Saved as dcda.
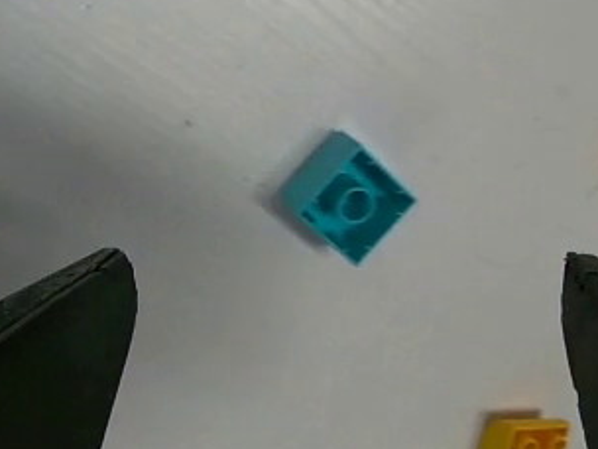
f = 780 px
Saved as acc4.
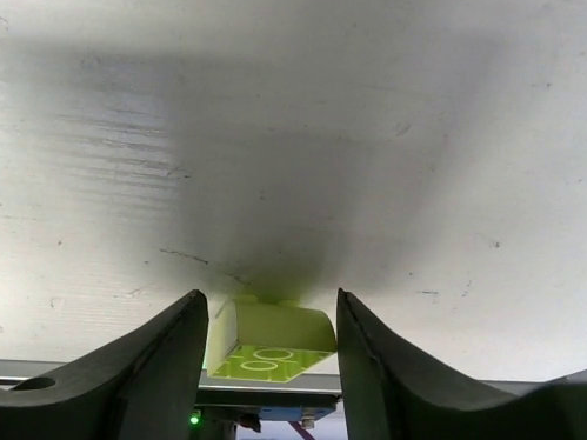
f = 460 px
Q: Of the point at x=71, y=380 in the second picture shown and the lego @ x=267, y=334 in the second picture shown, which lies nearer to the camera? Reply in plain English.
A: That's the point at x=71, y=380 in the second picture shown.
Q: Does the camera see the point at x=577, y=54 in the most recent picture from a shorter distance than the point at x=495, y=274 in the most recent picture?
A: Yes.
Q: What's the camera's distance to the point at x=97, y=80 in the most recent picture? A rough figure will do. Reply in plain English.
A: That's 8 cm.
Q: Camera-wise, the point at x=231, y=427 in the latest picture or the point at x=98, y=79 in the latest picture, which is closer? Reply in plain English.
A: That's the point at x=98, y=79 in the latest picture.
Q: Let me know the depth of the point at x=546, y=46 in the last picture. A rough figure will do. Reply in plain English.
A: 7 cm.
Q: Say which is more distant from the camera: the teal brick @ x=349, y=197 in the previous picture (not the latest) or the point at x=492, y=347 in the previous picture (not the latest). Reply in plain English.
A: Looks like the point at x=492, y=347 in the previous picture (not the latest).
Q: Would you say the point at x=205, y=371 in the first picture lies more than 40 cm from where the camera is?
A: No.
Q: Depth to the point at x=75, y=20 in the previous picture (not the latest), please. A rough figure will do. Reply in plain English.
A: The camera is 23 cm from the point at x=75, y=20 in the previous picture (not the latest).
